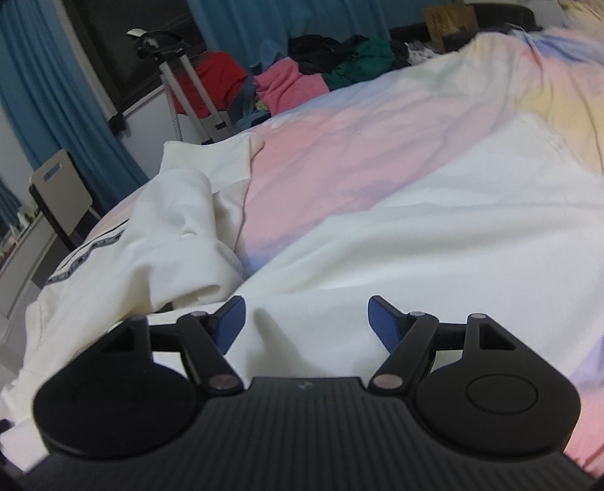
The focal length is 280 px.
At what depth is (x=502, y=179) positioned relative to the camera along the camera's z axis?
0.781ft

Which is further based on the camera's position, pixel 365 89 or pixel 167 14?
pixel 167 14

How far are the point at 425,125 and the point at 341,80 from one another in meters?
0.896

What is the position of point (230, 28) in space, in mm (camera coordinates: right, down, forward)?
(-431, -1177, 1220)

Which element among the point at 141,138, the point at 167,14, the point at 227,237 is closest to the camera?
the point at 227,237

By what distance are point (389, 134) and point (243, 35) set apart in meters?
1.392

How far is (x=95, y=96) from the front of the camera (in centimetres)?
127.2

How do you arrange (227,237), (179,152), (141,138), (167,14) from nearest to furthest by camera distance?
(227,237), (179,152), (167,14), (141,138)

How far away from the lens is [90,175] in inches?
58.20

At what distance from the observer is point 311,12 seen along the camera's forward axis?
1257 mm

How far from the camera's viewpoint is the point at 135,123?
4.877 ft

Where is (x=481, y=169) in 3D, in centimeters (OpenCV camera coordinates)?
(19.1, -7.6, 26.0)

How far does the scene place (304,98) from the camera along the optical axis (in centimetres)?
117.9

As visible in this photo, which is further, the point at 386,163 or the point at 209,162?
the point at 209,162

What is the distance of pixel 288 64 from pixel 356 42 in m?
0.374

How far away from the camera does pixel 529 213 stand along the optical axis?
185 millimetres

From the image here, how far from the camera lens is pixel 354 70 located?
1.068m

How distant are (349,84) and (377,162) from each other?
926 mm

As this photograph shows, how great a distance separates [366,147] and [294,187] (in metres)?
0.120

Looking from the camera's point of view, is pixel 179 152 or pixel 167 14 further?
pixel 167 14

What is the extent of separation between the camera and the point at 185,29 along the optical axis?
1264 mm

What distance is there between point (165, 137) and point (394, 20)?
1659 millimetres

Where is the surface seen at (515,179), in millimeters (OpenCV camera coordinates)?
(216, -60, 229)
